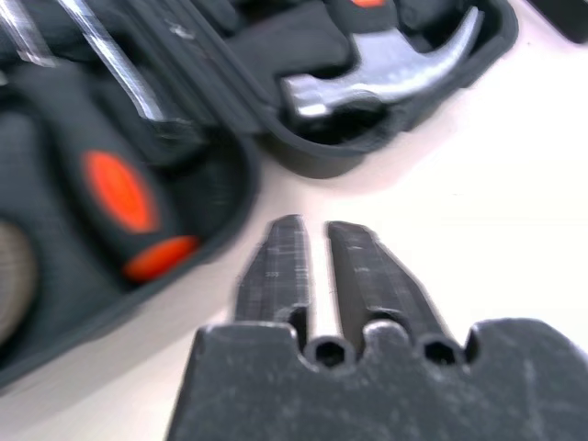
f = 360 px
d_depth(the surface at <107, 15>, the surface at <124, 189>):
2.7 cm
the surface at <340, 233> depth value:
9.2 cm
the surface at <183, 118> → the surface at <404, 15> length:
11.6 cm
estimated depth of the surface at <404, 15>:
17.2 cm
range to the surface at <517, 61>:
20.5 cm
the surface at <183, 118> depth:
14.1 cm
depth at the surface at <22, 333>:
10.3 cm
distance from the surface at <124, 189> to the surface at <517, 61>:
21.7 cm
